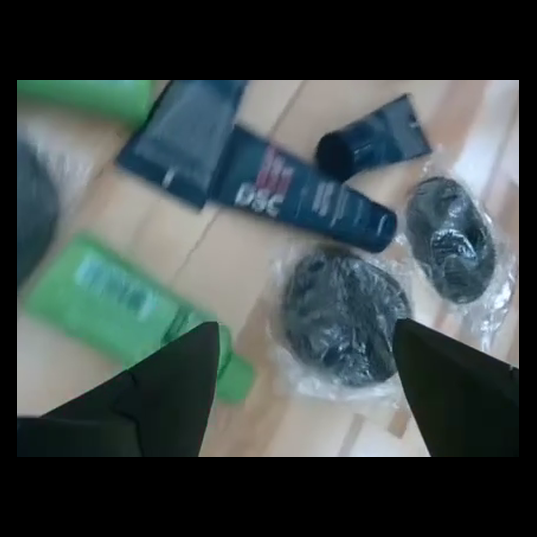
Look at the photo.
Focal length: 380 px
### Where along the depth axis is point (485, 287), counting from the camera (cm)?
28.4 cm

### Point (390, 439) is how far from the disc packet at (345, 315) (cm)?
9.0 cm

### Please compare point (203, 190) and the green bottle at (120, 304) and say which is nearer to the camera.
the green bottle at (120, 304)

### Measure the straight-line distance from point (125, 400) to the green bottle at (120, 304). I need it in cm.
9.3 cm

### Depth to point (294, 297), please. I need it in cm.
21.0 cm

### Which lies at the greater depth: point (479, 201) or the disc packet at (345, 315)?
point (479, 201)

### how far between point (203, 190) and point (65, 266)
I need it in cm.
7.5 cm

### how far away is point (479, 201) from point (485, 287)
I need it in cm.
6.8 cm

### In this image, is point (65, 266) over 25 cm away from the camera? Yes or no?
no

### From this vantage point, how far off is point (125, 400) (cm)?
6.3 cm

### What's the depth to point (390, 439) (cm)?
23.8 cm

